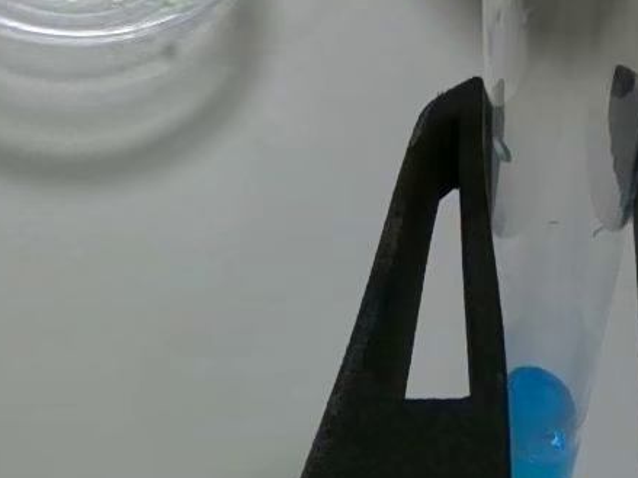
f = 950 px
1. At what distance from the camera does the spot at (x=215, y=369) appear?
Approximately 9.1 inches.
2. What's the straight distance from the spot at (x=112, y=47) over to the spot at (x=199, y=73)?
Around 0.8 inches, point to point.
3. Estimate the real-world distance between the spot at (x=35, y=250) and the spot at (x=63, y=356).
approx 1.0 inches
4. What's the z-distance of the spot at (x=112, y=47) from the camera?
9.0 inches or so.
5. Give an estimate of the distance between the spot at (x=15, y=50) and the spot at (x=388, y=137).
Around 3.6 inches, point to point.
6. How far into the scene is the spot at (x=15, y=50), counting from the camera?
Looks like 8.8 inches.
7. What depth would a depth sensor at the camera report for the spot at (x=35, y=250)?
About 8.8 inches from the camera.
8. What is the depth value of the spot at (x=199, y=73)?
Approximately 9.2 inches.
